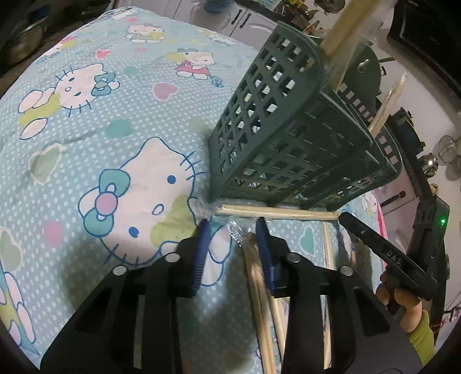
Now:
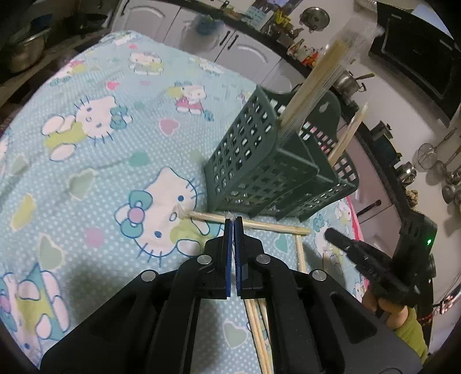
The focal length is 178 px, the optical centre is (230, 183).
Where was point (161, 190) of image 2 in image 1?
[145, 168]
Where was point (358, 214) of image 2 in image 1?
[381, 206]
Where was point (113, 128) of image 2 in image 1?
[94, 95]
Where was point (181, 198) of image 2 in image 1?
[171, 178]
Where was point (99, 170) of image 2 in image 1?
[67, 145]
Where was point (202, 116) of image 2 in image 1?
[209, 81]
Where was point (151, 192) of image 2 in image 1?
[130, 171]
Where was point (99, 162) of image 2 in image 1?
[68, 135]
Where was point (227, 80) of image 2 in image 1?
[239, 51]
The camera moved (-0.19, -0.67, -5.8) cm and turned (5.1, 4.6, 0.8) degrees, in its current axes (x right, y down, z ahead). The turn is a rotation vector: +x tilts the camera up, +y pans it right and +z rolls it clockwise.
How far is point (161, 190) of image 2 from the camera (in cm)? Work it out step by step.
Same point in image 1: (145, 168)
Lens distortion: too large to triangulate
Depth ≈ 17.1 cm
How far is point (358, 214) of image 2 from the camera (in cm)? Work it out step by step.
Same point in image 1: (381, 206)
Lens distortion: too large to triangulate
Depth ≈ 50.0 cm
